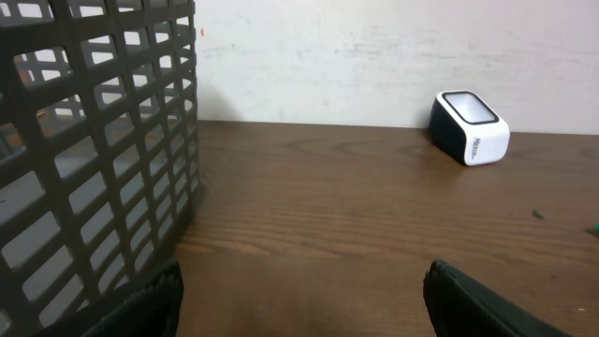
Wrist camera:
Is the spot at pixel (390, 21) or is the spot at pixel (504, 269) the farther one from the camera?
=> The spot at pixel (390, 21).
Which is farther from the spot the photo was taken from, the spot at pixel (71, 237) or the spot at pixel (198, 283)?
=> The spot at pixel (198, 283).
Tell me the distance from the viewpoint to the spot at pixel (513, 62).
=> 54.8 centimeters.
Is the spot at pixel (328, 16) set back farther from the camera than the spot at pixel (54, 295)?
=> Yep.
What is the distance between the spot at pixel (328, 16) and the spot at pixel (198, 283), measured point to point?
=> 46.3 centimeters.
